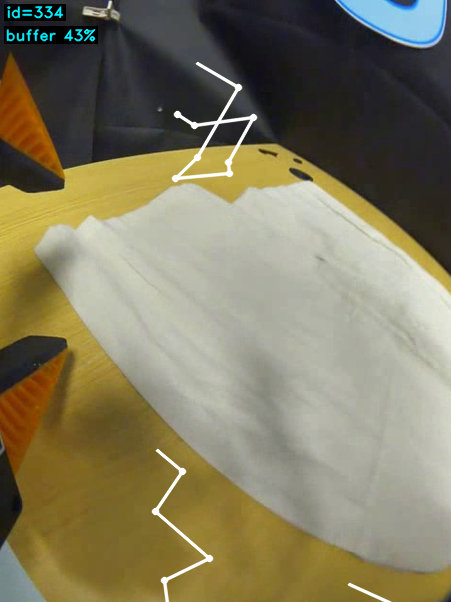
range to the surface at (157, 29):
18.7 inches
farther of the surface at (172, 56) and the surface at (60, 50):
the surface at (172, 56)
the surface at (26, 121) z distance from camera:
3.3 inches
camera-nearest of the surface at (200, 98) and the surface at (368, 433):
the surface at (368, 433)
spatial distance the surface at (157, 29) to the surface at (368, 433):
32.1 inches
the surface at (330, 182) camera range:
23.0 inches
